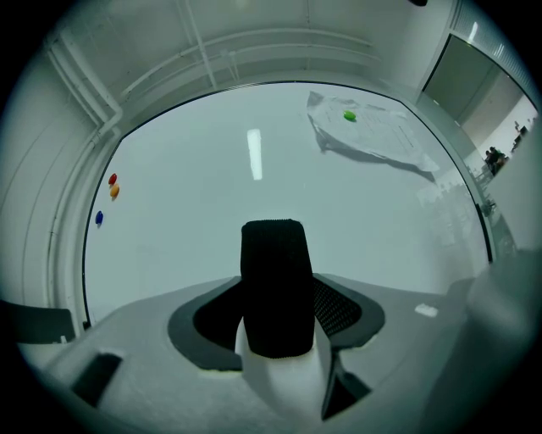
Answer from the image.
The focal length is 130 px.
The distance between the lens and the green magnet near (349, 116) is 20.7 centimetres.
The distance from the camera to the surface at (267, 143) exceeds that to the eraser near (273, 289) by 9.7 centimetres.
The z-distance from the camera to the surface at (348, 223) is 13.5 centimetres.
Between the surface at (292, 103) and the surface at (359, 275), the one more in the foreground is the surface at (359, 275).
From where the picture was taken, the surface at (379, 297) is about 10.1 centimetres away.
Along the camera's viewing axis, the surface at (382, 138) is 19.2 centimetres out.
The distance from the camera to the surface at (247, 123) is 20.0 centimetres.
